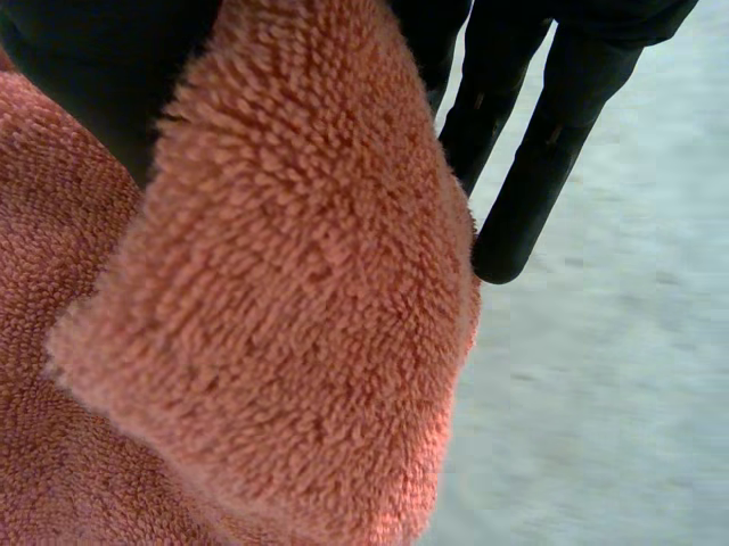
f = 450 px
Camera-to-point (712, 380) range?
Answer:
48.3 centimetres.
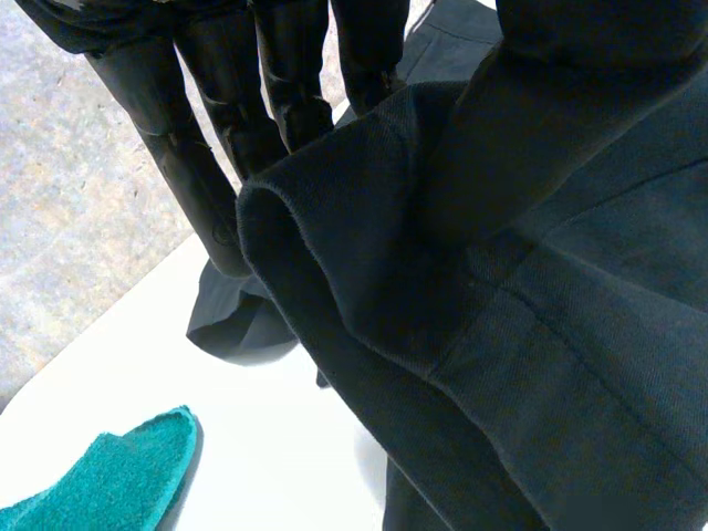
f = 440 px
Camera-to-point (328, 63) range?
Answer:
71.4 centimetres.
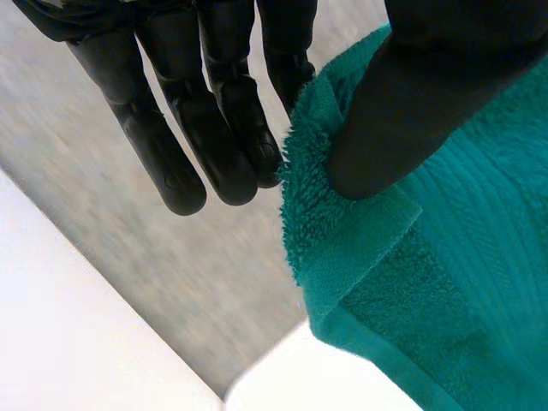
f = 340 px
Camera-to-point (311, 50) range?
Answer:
65.9 centimetres.
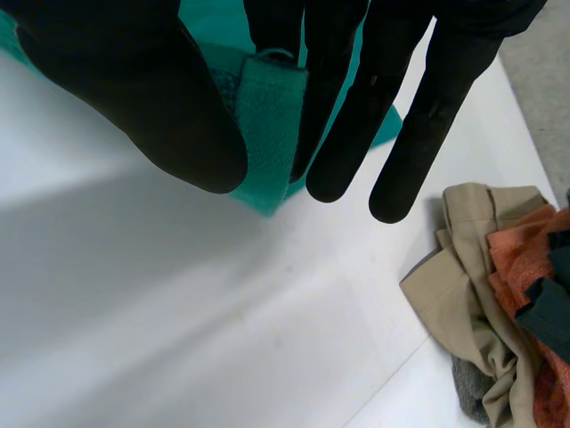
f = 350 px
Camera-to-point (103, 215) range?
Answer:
21.7 centimetres.
